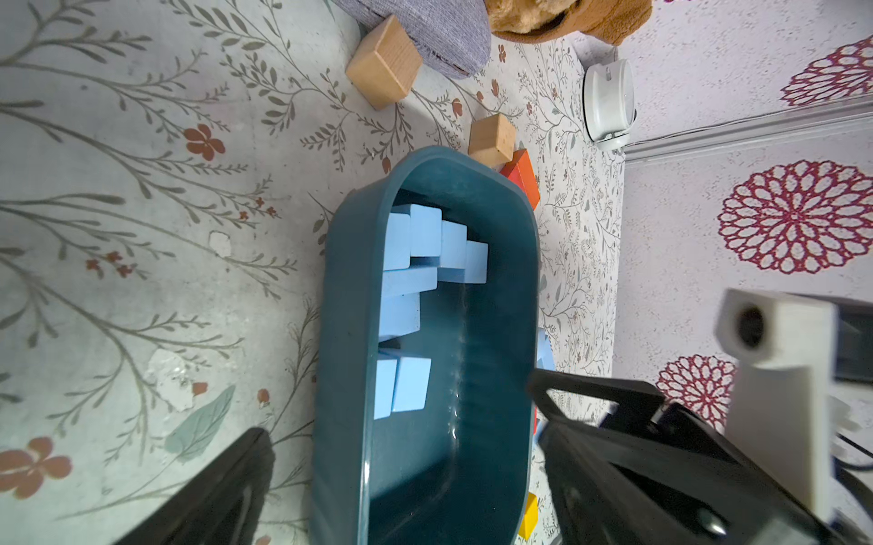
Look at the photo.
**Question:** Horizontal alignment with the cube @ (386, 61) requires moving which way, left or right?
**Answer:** left

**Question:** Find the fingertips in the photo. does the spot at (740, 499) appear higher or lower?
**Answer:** Lower.

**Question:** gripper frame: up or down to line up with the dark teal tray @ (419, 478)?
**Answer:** down

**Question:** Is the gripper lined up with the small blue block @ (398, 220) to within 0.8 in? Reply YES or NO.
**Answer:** NO.

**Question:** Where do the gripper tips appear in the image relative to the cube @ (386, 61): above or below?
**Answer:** Below.

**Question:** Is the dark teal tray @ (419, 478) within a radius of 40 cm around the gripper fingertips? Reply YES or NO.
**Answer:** YES.

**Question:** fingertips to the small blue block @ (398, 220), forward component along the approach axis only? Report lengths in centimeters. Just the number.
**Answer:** 9.8

